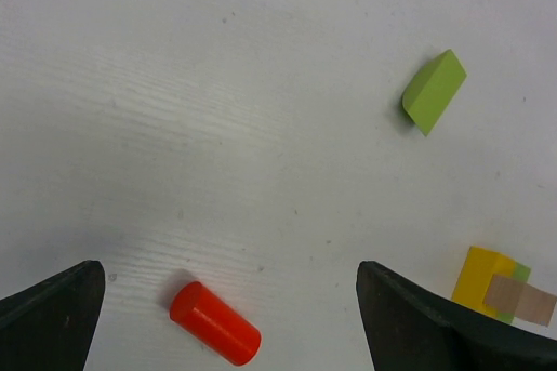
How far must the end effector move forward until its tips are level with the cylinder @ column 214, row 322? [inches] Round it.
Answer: 1
